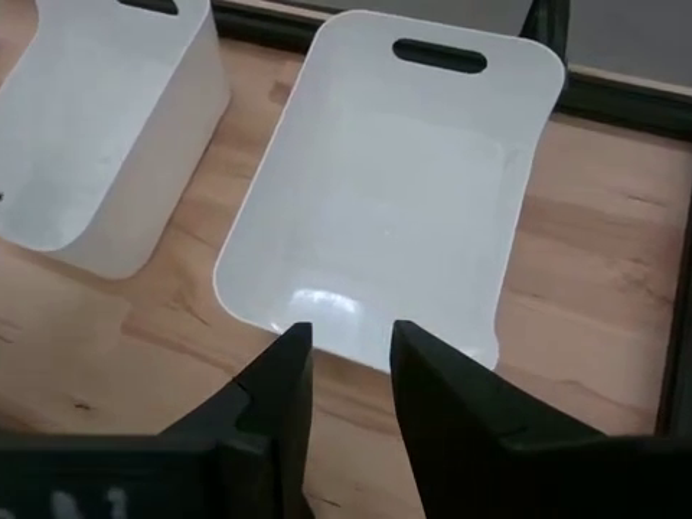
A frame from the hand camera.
How long would a straight line from the point at <397, 142> to the point at <312, 265> be? Report lengths in inches. Tell me briefly.
Answer:
4.3 in or so.
Measured from the camera, is the point at <152, 470> farther than the point at <397, 142>?
Answer:
No
Work out how far the point at <176, 126> is from the camera's viewpoint. Report lengths in inches. Tell me briefly.
Answer:
11.8 in from the camera.
